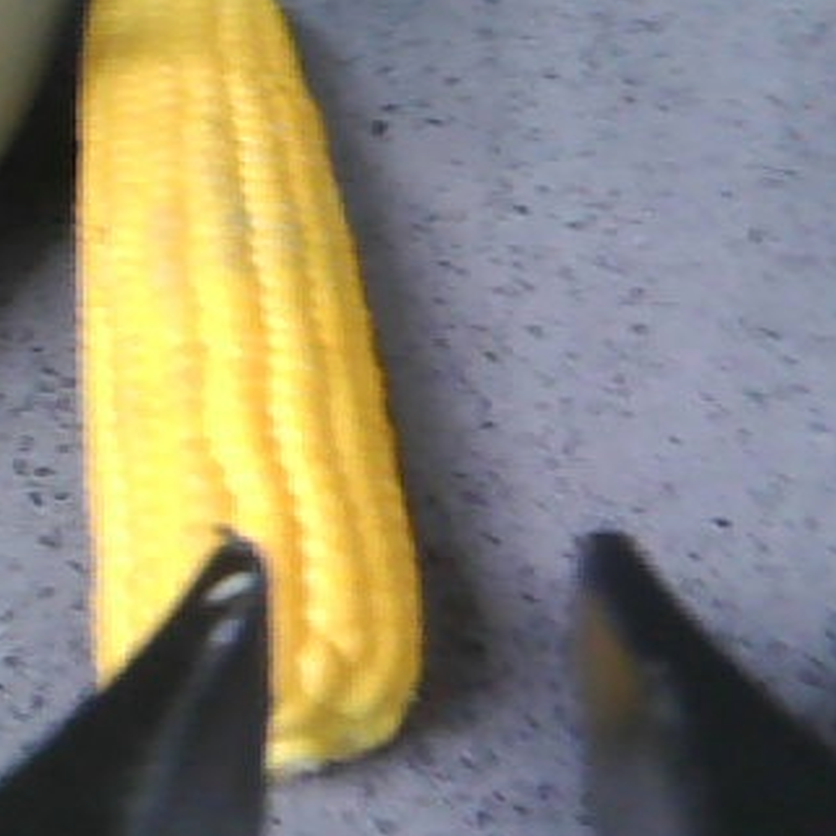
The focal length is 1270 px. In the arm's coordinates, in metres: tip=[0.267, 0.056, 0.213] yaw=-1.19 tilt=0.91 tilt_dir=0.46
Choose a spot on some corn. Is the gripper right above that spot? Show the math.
Corn: at (227, 334)
Going straight down, the gripper lands at: (498, 810)
Offset right in the image ≈ -0.033 m
Offset up in the image ≈ 0.060 m
Image right, in the arm's axes = (cos(yaw), sin(yaw)) = (cos(-1.19), sin(-1.19)) = (0.372, -0.928)
Image up, in the arm's axes = (-sin(yaw), cos(yaw)) = (0.928, 0.372)
Move = offset right × image right + offset up × image up = -0.033 × (0.372, -0.928) + 0.060 × (0.928, 0.372) = (0.043, 0.053) m
Goal = tip + move = (0.267, 0.056) + (0.043, 0.053) = (0.310, 0.109) m
Distance to move = √(0.043² + 0.053²) = 0.068 m
Lined up (within 0.02 m)? 0.068 ≥ 0.02, so no
